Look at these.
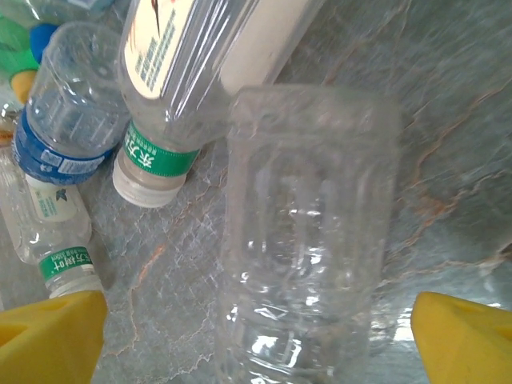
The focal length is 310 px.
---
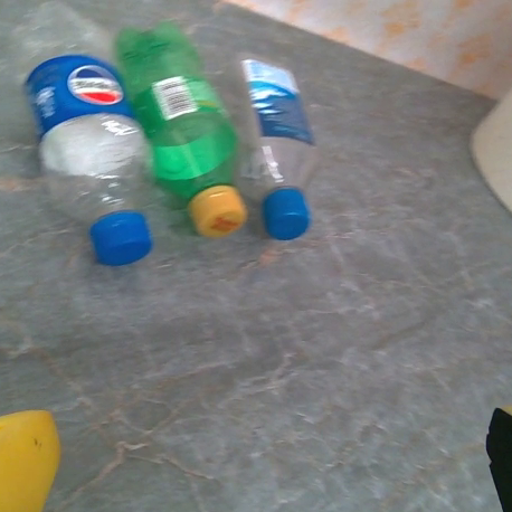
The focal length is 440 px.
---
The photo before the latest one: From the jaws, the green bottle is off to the left as seen in the photo.
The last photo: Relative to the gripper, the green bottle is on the left.
